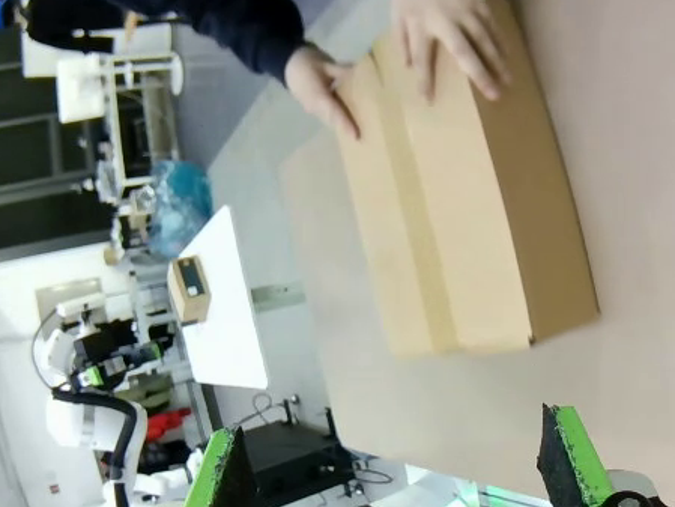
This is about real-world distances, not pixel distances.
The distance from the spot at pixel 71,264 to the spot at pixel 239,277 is 3.95 meters.
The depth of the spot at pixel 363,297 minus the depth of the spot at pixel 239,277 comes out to -0.70 meters.
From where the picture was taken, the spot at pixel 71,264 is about 4.85 meters away.
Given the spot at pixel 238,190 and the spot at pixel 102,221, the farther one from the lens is the spot at pixel 102,221.
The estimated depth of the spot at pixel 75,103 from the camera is 3.89 meters.
